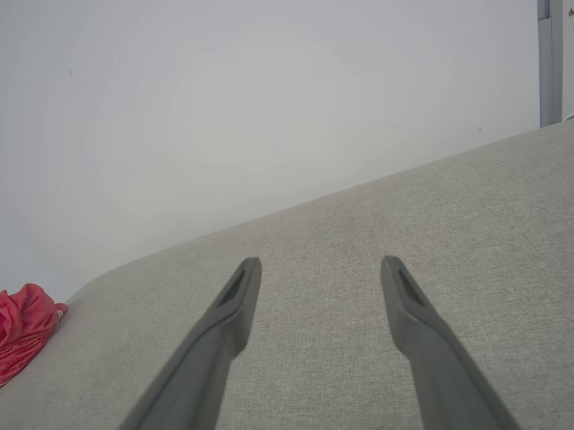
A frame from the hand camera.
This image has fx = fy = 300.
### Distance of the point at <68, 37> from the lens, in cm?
Roughly 55.0 cm.

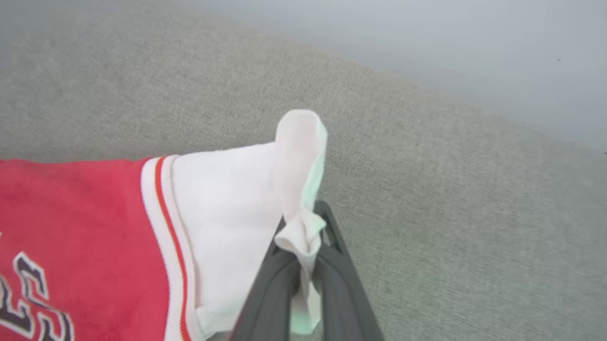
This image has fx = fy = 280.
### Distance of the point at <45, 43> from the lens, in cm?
Roughly 23.5 cm.

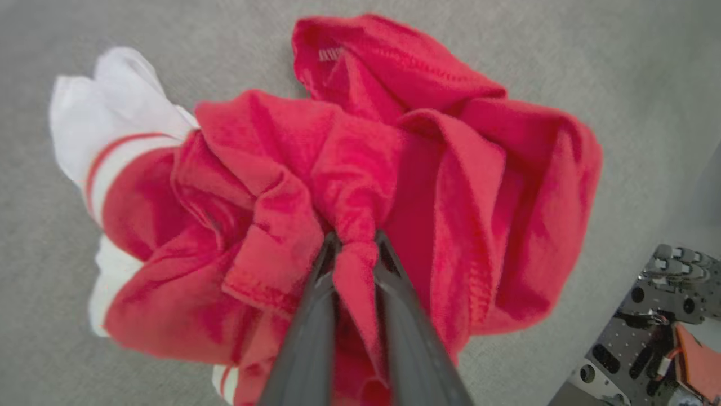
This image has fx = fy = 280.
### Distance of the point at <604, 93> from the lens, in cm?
Roughly 18.9 cm.

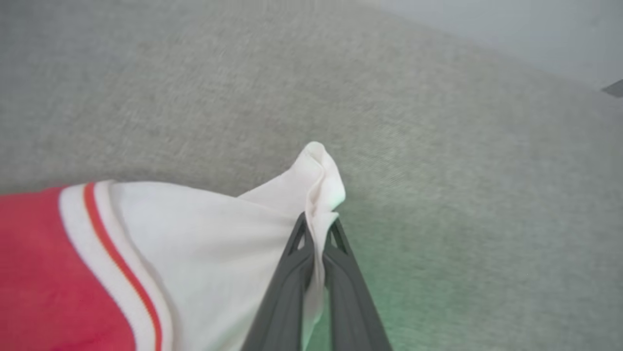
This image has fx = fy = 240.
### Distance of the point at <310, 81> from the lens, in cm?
Roughly 13.9 cm.

